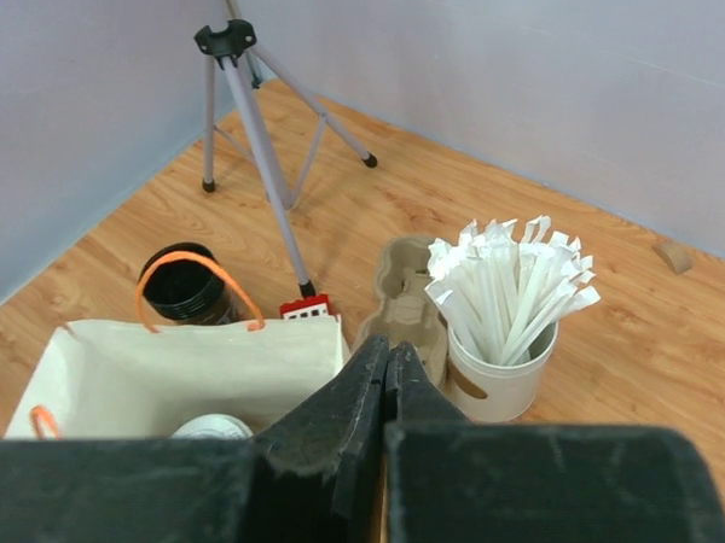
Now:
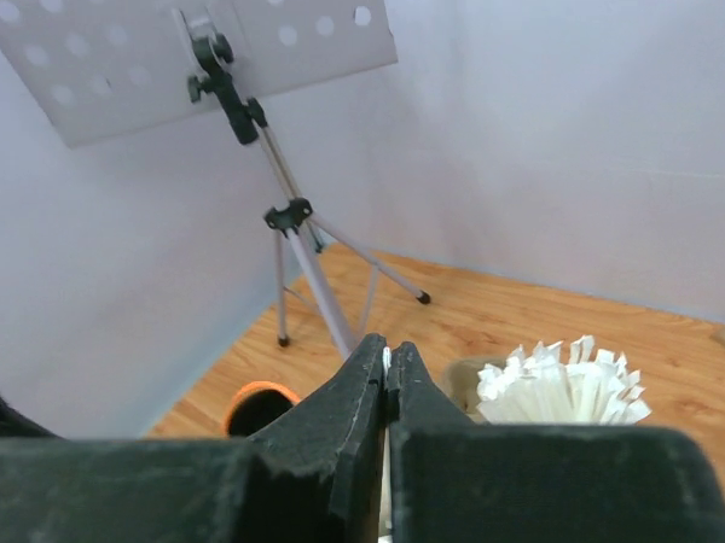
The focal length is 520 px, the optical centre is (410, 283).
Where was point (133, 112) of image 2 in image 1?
out of view
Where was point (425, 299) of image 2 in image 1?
[372, 162]
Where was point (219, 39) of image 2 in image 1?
out of view
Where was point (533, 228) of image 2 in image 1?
[502, 103]
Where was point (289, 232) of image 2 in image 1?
[225, 61]
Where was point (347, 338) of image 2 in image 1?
[282, 194]
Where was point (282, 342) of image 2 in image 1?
[207, 186]
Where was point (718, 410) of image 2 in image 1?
[643, 320]
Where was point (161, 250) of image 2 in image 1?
[59, 54]
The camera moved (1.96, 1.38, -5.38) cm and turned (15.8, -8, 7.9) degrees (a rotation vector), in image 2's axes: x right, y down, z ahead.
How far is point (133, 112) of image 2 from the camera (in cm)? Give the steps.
Same point in image 1: out of view, so can't triangulate
Depth by eye ≈ 59.1 cm
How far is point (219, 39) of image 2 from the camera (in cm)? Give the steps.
Same point in image 1: out of view, so can't triangulate
Depth by eye ≈ 53.1 cm
